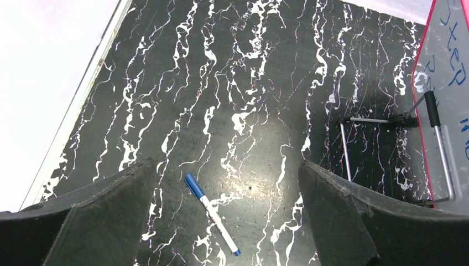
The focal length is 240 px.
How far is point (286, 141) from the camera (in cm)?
41.7
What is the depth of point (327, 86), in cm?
46.0
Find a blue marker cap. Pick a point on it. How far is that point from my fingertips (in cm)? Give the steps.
Where the fingertips would meet: at (226, 164), depth ≈ 14.9 cm
Blue marker cap: at (191, 182), depth ≈ 36.9 cm
Forward = object depth − fingertip depth = 36.9 − 14.9 = 22.0 cm
Right of the fingertips ≈ -5.8 cm
Down from the fingertips ≈ 5.5 cm
Straight-line distance = √(forward² + right² + down²) = √(22.0² + (-5.8)² + 5.5²) = 23.4 cm
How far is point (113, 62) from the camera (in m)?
0.420
